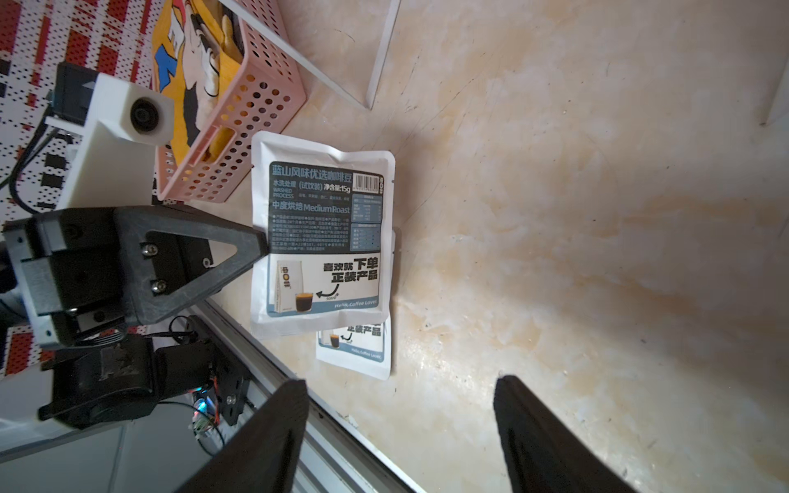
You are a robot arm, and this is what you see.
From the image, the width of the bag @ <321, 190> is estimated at 4 inches.
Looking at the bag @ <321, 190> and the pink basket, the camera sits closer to the bag.
